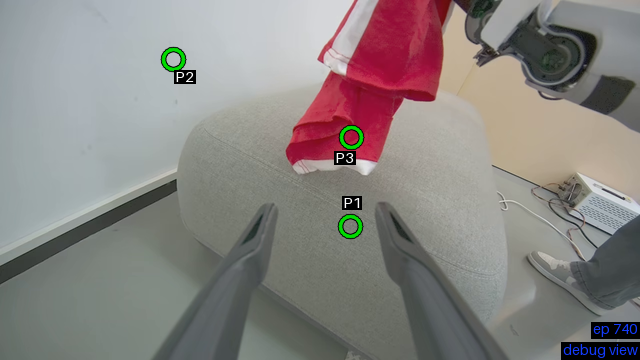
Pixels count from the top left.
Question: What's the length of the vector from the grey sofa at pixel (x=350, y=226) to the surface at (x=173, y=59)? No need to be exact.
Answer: In the real scene, the grey sofa at pixel (x=350, y=226) and the surface at (x=173, y=59) are separated by 536 mm, point to point.

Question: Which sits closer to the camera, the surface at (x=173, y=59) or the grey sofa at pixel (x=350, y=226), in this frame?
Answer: Between the surface at (x=173, y=59) and the grey sofa at pixel (x=350, y=226), the lens is nearest to the grey sofa at pixel (x=350, y=226).

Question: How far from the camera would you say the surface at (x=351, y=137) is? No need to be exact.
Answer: Looking through the camera, the surface at (x=351, y=137) is about 269 mm away.

